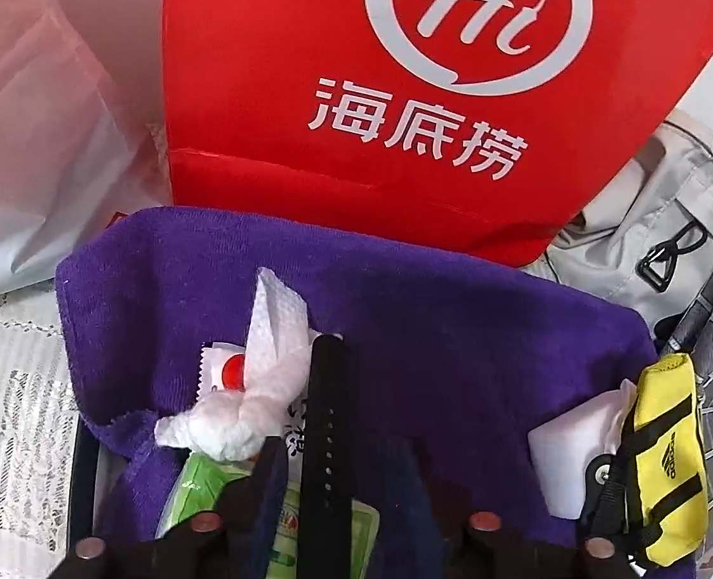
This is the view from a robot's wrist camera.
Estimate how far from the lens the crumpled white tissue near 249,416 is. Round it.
12 centimetres

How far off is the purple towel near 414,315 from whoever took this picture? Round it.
20 centimetres

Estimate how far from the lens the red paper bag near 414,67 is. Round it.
13 centimetres

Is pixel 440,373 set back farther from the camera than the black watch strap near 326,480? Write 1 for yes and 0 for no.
1

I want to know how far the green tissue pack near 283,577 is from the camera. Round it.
10 centimetres

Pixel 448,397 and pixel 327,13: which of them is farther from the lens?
Pixel 448,397

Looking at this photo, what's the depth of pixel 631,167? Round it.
21 centimetres

